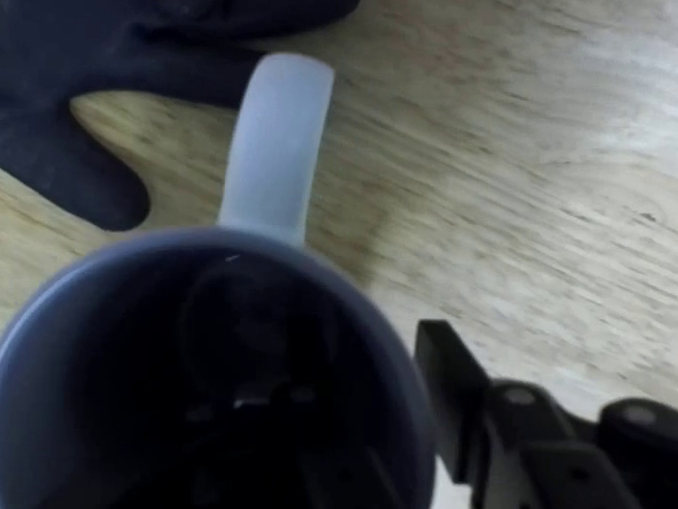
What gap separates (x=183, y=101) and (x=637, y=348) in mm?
175

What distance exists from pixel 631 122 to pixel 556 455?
0.169 meters

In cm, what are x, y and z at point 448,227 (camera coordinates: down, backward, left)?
(-0.9, -24.9, -3.6)

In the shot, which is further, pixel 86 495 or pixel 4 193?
pixel 4 193

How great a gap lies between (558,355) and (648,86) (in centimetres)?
9.1

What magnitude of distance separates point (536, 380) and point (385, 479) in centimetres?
16.9

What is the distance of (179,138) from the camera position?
24.4 centimetres

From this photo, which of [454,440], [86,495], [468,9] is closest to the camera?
[86,495]

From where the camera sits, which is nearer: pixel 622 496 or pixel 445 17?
pixel 622 496

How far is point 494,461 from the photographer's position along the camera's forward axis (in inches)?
5.10

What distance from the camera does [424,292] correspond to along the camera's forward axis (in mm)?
251

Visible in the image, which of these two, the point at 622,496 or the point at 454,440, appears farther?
the point at 454,440

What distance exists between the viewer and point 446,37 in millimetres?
242

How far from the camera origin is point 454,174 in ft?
0.810

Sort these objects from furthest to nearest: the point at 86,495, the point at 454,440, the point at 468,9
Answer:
the point at 468,9 → the point at 454,440 → the point at 86,495

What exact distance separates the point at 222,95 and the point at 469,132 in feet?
0.271

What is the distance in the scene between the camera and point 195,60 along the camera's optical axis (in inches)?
8.92

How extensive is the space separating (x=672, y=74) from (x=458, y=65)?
2.61 inches

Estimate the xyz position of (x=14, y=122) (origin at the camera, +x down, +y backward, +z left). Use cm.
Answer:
(-4.4, -22.8, 10.9)

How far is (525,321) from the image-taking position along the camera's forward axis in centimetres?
25.2

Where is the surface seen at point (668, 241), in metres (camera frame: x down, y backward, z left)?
(-0.004, -0.250, -0.106)

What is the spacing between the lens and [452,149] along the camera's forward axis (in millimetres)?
246

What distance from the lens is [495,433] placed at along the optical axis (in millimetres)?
127
